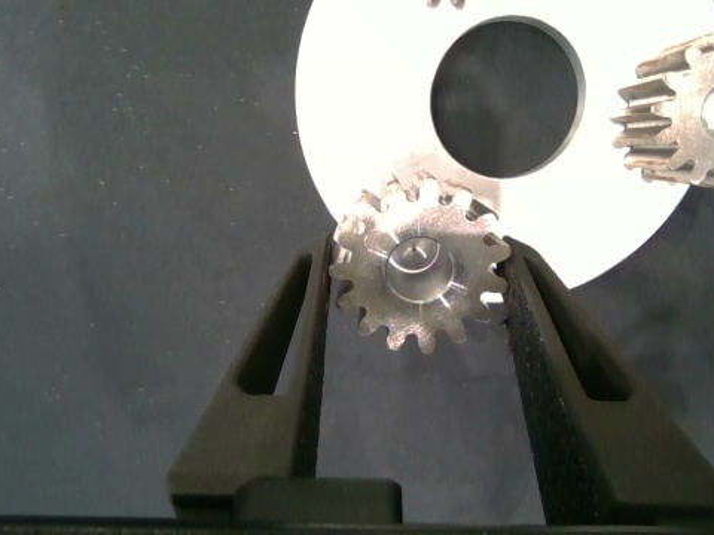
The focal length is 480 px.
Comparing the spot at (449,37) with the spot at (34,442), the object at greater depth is the spot at (34,442).
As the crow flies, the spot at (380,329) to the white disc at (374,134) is 7.2 cm.
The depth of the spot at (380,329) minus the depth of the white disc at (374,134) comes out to 2.5 cm.
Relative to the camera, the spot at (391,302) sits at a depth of 11.4 cm.
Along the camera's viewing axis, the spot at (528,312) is 9.7 cm out.
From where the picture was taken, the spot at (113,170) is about 17.3 cm away.
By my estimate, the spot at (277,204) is 17.4 cm from the camera.
